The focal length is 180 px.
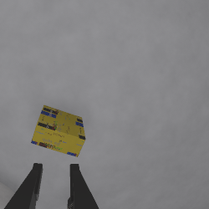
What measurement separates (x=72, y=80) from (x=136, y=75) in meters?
0.125

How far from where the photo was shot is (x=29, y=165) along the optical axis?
1.237ft

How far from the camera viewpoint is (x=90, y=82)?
34.1 cm

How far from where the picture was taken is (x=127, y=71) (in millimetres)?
347

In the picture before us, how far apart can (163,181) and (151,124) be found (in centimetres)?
19.3

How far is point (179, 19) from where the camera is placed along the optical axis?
0.332 metres

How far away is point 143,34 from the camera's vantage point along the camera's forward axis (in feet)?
1.081

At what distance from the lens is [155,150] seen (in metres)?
0.424

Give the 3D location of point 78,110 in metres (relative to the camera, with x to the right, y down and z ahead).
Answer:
(-0.051, 0.012, 0.355)

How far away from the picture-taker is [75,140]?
276 millimetres

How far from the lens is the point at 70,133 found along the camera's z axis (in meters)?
0.277

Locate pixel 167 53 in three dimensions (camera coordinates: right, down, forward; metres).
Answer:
(0.131, -0.101, 0.351)

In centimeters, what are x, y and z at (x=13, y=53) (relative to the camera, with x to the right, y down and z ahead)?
(-16.2, -9.4, 29.5)

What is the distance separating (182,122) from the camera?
1.354 ft
